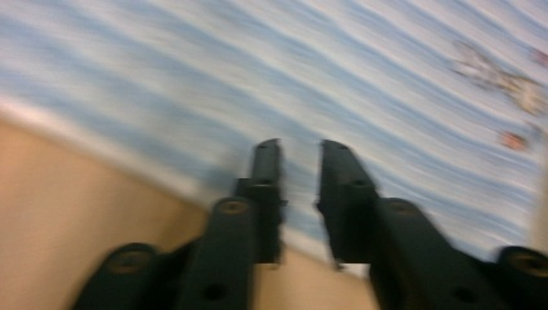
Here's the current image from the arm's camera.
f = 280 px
Which is nearer to us in this shot, the spot at pixel (490, 123) or the spot at pixel (306, 96)? Use a full sentence.
Answer: Weighing the spot at pixel (490, 123) against the spot at pixel (306, 96) for camera distance, the nearer is the spot at pixel (306, 96).
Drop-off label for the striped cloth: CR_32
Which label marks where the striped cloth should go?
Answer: The striped cloth should go to CR_32.
Please compute the straight-line distance between the spot at pixel (490, 123) and the spot at pixel (123, 20). A rough figure will do. Use a full sentence.
Answer: The estimated distance from the spot at pixel (123, 20) to the spot at pixel (490, 123) is 22 centimetres.
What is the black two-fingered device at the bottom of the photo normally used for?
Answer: It is normally used for grasping and holding objects.
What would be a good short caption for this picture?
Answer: Robot gripper above a striped cloth
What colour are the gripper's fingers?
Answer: Black
Report the point-to-point distance between the towel at (323, 71) and the spot at pixel (306, 96). A rough figure will do. Use a full sentence.
Answer: The estimated distance from the spot at pixel (306, 96) to the towel at (323, 71) is 2 centimetres.
Does the spot at pixel (263, 187) appear deeper in the image than the towel at (323, 71)? Answer yes or no.
Answer: No.
